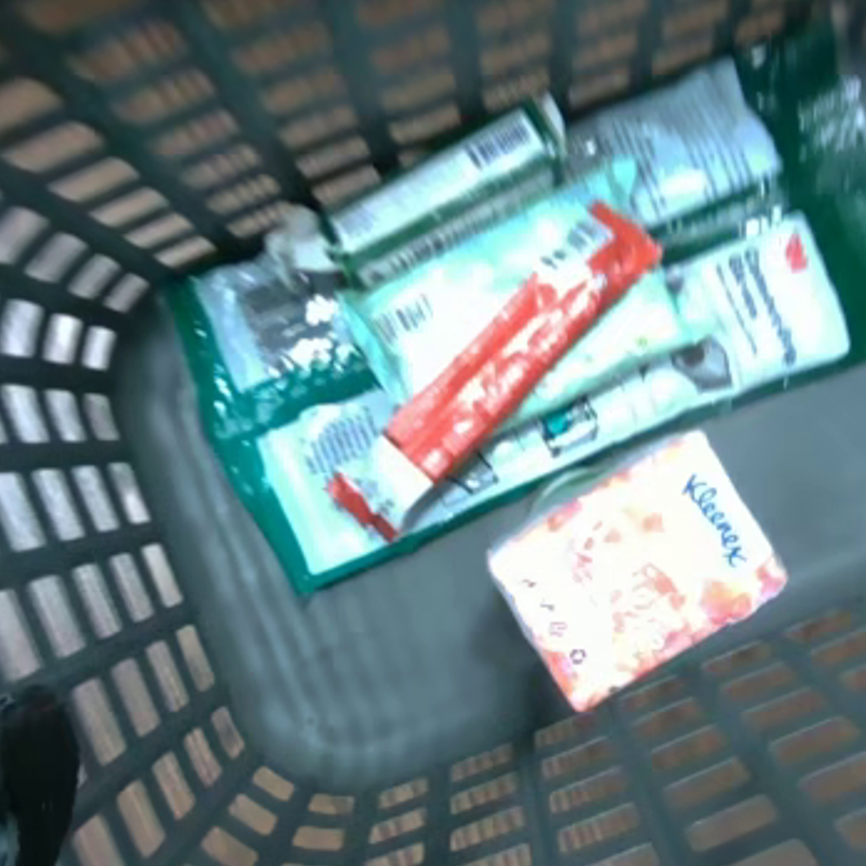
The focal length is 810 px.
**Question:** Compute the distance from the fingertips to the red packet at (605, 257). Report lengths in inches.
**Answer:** 9

